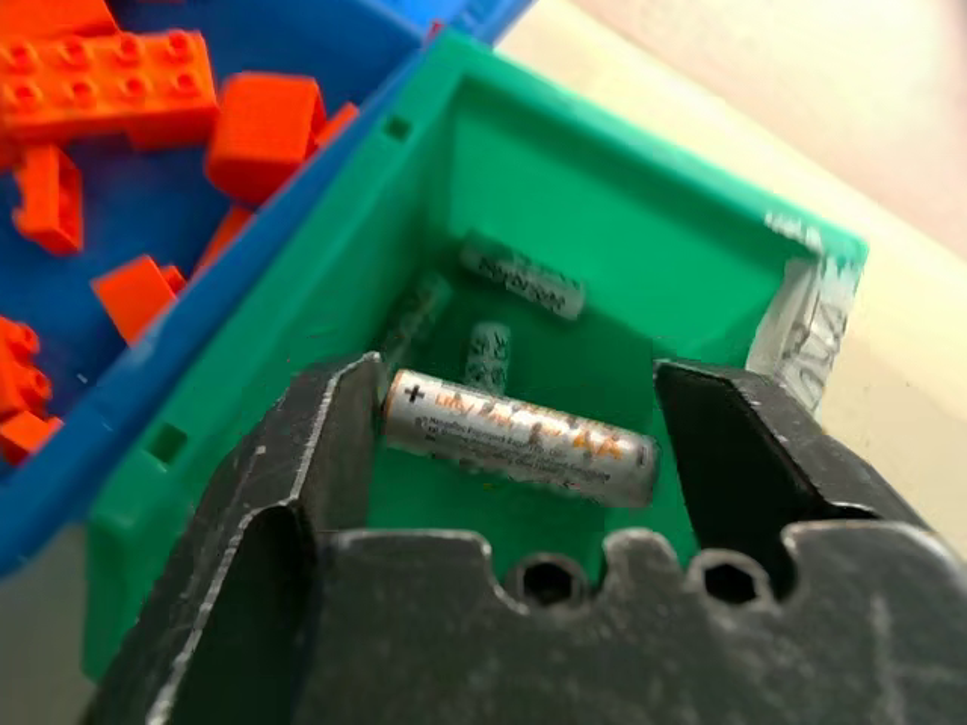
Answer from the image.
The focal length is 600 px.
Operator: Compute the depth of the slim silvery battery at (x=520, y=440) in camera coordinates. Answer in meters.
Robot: 0.111 meters from the camera.
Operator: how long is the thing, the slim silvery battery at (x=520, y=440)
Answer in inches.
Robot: 2.0 inches or so.
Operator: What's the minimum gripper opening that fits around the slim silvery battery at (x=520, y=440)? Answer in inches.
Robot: I'd say 0.6 inches.
